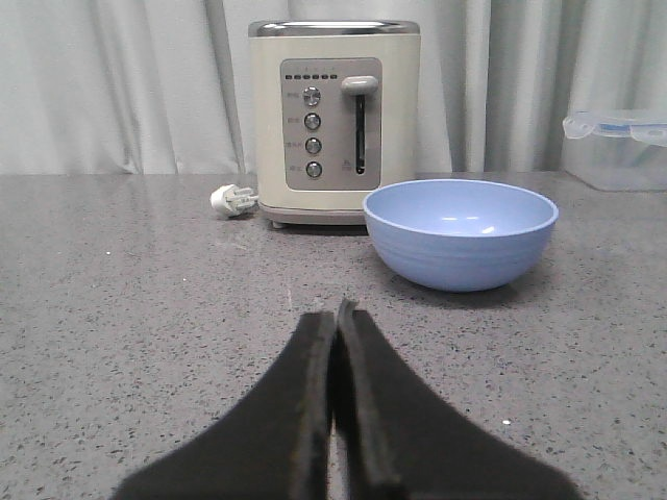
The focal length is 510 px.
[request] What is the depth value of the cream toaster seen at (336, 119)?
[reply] Around 0.419 m.
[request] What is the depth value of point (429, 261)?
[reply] Around 0.319 m.
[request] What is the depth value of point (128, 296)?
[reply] Around 0.357 m.
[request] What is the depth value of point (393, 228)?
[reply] Around 0.322 m.
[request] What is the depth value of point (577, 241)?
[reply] Around 0.439 m.
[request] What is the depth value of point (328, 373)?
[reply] Around 0.097 m.
